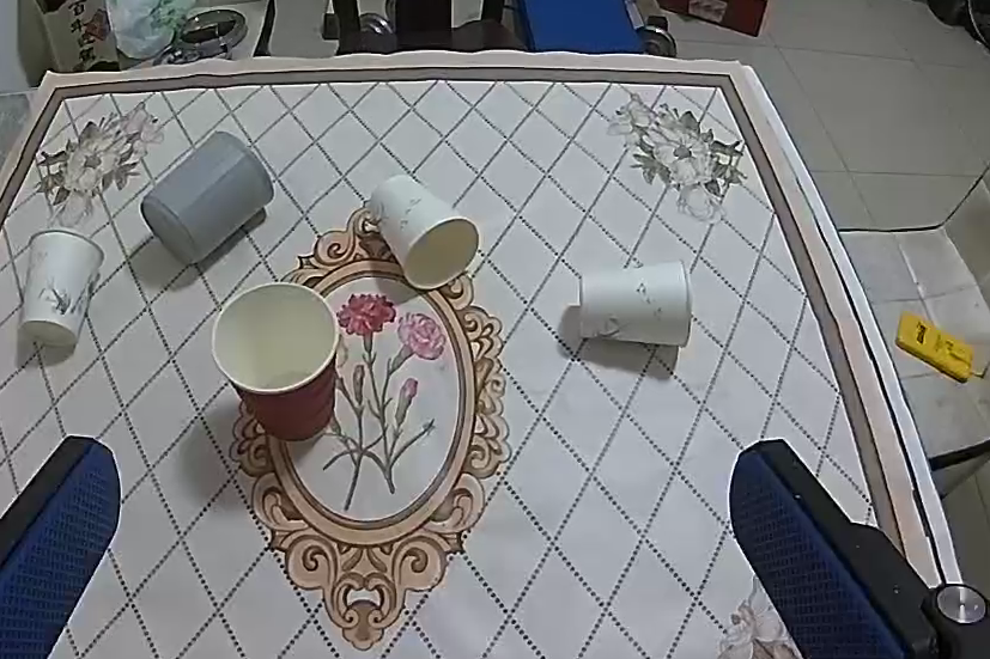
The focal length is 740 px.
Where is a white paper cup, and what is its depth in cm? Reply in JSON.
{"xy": [425, 233], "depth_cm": 59.6}
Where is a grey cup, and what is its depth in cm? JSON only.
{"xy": [219, 184], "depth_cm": 63.3}
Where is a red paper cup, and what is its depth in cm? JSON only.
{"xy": [279, 336], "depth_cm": 49.7}
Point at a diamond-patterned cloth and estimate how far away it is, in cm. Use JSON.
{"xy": [597, 600], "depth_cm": 45.8}
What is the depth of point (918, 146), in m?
1.841
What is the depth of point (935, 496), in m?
0.480
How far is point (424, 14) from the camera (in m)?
1.433
